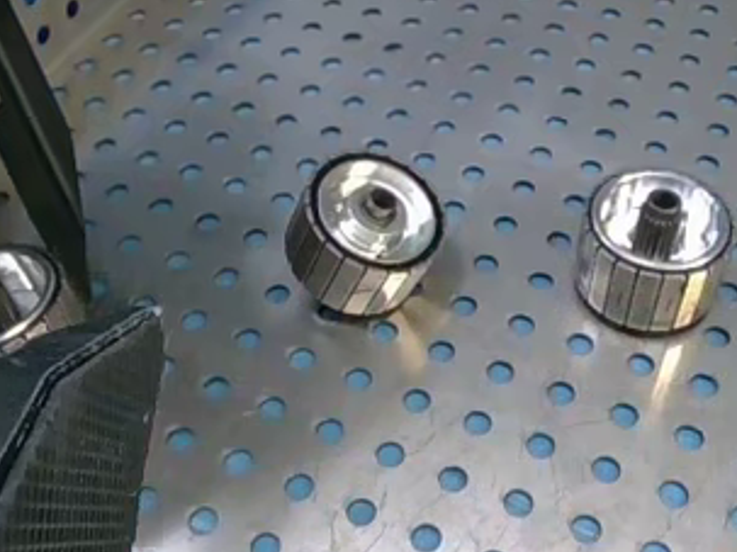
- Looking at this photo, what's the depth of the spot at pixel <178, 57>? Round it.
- Its depth is about 31 cm.
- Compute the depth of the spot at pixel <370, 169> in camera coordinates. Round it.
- Roughly 24 cm from the viewpoint.
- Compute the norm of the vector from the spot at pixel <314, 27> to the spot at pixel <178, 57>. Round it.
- Looks like 5 cm.
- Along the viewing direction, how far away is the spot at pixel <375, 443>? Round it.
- The camera is 22 cm from the spot at pixel <375, 443>.
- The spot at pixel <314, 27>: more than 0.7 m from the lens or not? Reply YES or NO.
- NO
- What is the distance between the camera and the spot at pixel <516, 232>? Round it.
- Somewhere near 26 cm.
